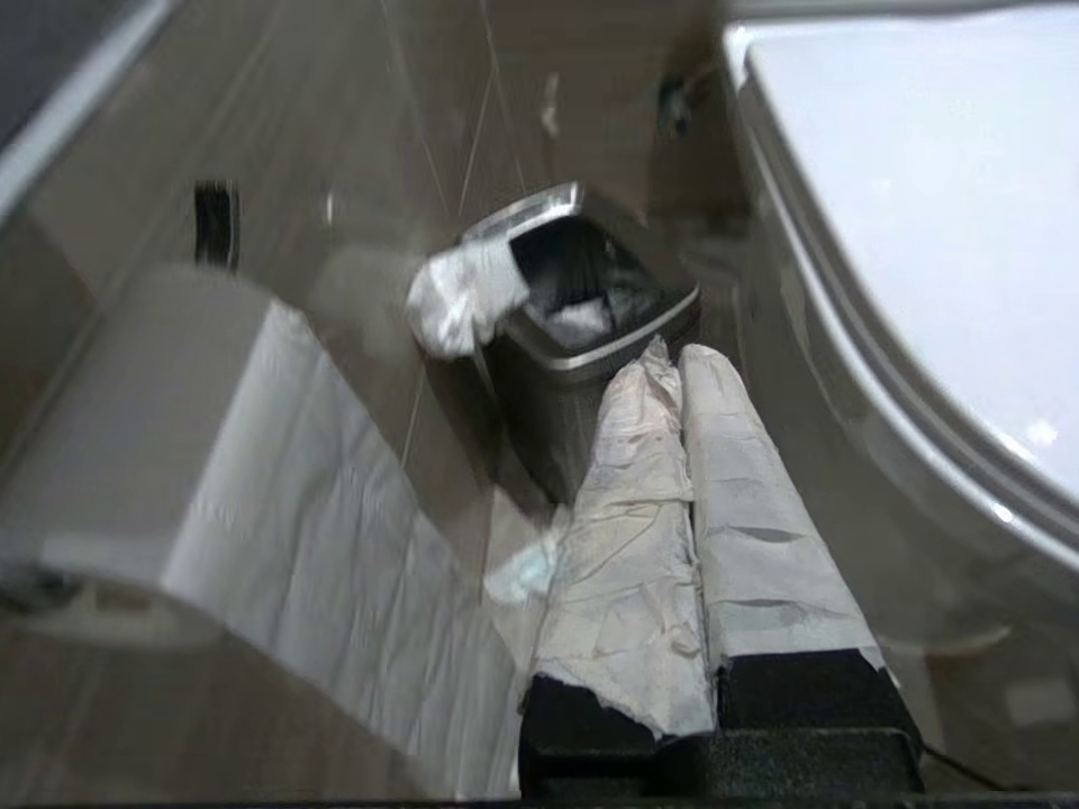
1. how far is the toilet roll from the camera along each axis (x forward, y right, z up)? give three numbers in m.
(0.201, -0.106, -0.021)
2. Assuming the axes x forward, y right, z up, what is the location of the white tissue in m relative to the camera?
(0.665, -0.115, 0.115)
